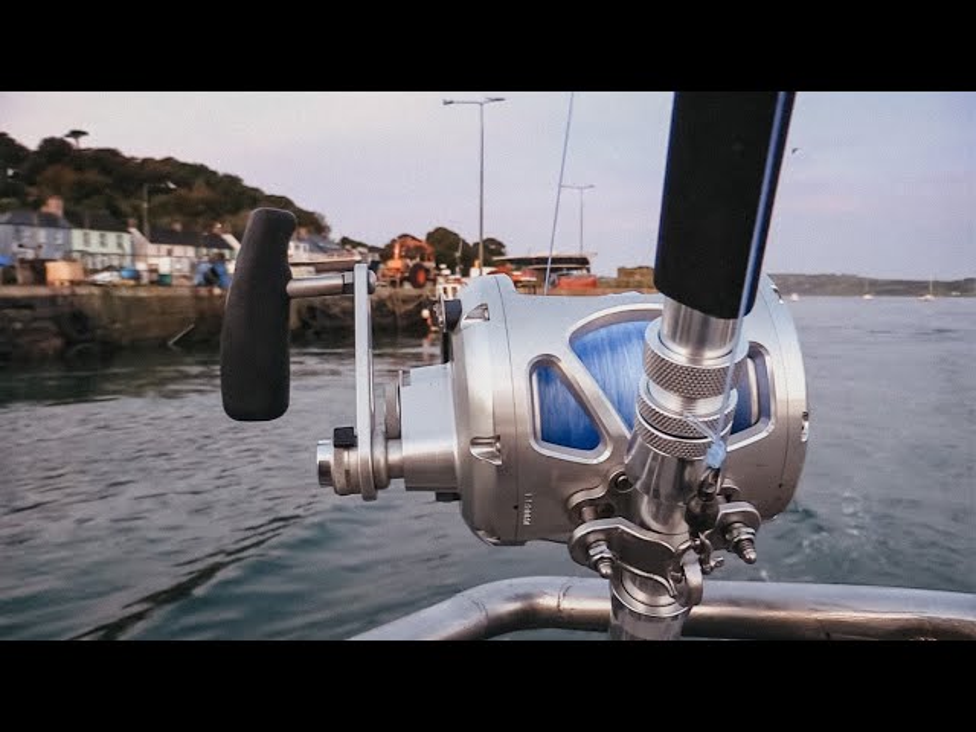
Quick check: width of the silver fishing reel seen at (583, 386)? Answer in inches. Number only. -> 8.9
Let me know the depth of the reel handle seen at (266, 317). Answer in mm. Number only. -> 450
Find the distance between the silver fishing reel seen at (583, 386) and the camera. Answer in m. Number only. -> 0.447
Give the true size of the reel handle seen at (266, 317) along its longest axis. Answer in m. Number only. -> 0.091
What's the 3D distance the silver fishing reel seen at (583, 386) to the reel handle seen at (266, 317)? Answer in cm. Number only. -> 13.8
